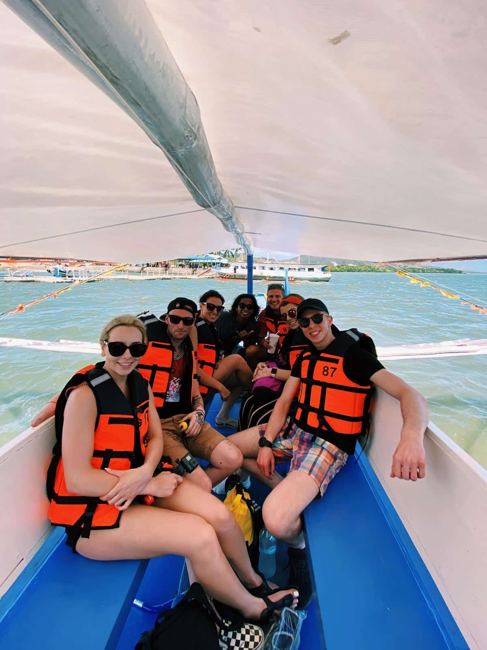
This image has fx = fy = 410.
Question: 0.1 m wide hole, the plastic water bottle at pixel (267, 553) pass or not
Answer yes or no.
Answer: Yes.

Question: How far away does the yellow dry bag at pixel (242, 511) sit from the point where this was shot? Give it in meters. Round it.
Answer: 1.63

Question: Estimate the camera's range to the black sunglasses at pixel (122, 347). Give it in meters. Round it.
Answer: 1.36

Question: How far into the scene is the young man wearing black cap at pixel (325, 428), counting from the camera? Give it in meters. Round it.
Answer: 1.67

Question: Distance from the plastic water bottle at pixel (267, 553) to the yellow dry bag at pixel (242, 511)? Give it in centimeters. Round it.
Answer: 21

